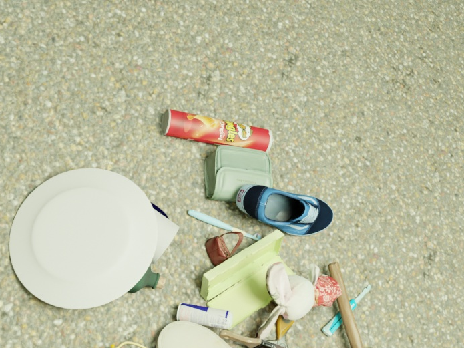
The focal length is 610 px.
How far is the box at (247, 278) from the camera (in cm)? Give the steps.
Edge pixels: (200, 289), (283, 239)
Physical size across the line of sight: about 18.0 cm
Size in pixels = sqrt((283 - 200)^2 + (289 - 239)^2) = 97 px
Distance from the camera = focal length * physical size / size in pixels = 610 * 18.0 / 97 = 113.2 cm
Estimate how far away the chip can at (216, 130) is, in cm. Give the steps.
Edge pixels: (162, 120), (272, 142)
Physical size across the line of sight: about 21.9 cm
Size in pixels = sqrt((272 - 162)^2 + (142 - 120)^2) = 112 px
Distance from the camera = focal length * physical size / size in pixels = 610 * 21.9 / 112 = 119.3 cm
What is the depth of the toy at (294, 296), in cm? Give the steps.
Edge pixels: (257, 334), (341, 290)
Physical size across the line of sight: about 17.2 cm
Size in pixels = sqrt((341 - 257)^2 + (334 - 290)^2) = 95 px
Distance from the camera = focal length * physical size / size in pixels = 610 * 17.2 / 95 = 110.4 cm
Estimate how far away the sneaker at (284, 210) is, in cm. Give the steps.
Edge pixels: (235, 200), (331, 221)
Physical size across the line of sight: about 18.6 cm
Size in pixels = sqrt((331 - 235)^2 + (221 - 200)^2) = 98 px
Distance from the camera = focal length * physical size / size in pixels = 610 * 18.6 / 98 = 115.8 cm
